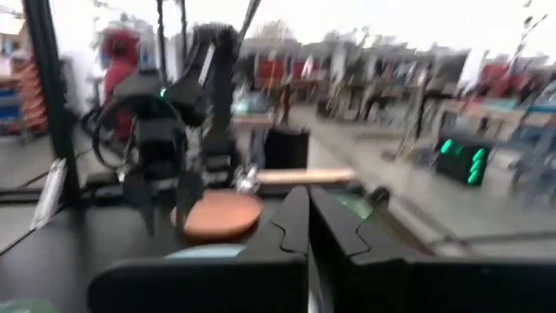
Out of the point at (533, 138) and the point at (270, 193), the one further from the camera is the point at (533, 138).
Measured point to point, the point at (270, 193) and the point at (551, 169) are 3.13 metres apart.
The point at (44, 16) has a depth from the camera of 0.55 metres.
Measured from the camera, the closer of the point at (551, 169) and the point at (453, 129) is the point at (551, 169).
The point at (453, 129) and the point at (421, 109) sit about 0.45 metres from each other.
